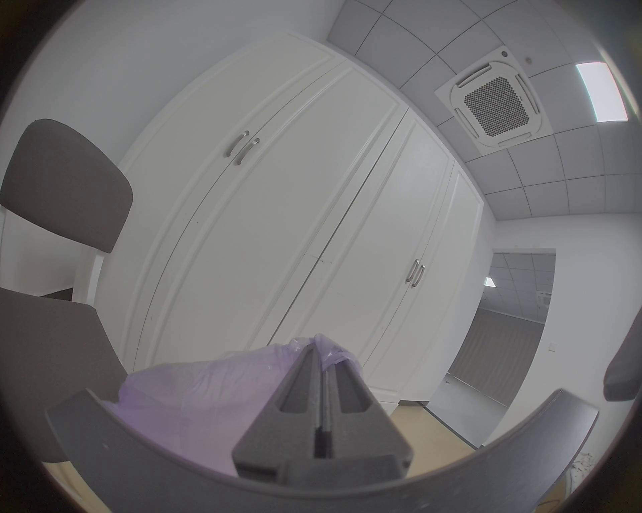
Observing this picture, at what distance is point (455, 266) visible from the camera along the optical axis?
768mm

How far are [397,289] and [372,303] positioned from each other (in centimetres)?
12.4

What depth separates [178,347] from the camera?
426 mm

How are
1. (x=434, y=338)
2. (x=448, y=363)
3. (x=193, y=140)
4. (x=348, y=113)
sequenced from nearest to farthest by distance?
1. (x=193, y=140)
2. (x=348, y=113)
3. (x=434, y=338)
4. (x=448, y=363)

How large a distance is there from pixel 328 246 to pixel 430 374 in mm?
2224

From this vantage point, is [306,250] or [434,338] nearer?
[306,250]

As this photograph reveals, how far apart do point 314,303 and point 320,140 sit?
21.87 inches

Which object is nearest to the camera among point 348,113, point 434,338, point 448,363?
point 348,113

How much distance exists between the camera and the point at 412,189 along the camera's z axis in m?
0.655

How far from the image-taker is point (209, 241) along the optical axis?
0.450 m

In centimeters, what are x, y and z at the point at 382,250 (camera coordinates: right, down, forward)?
(22.8, -2.3, 61.9)

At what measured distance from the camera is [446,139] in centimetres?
148.0

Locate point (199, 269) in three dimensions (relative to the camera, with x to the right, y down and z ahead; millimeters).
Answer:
(-354, 36, 445)

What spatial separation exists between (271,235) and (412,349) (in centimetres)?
80.0

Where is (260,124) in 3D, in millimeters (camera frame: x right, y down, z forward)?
(-199, -439, 469)

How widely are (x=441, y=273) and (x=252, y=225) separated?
2.770 feet

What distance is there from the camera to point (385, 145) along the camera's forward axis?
23.91 inches

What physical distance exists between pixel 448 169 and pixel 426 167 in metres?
0.199

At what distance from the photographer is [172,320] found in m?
0.420

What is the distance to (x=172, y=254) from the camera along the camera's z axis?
418 millimetres

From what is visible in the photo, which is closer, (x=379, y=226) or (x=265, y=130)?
(x=265, y=130)

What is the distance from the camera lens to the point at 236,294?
1.576 feet

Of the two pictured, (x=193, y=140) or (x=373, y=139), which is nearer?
(x=193, y=140)
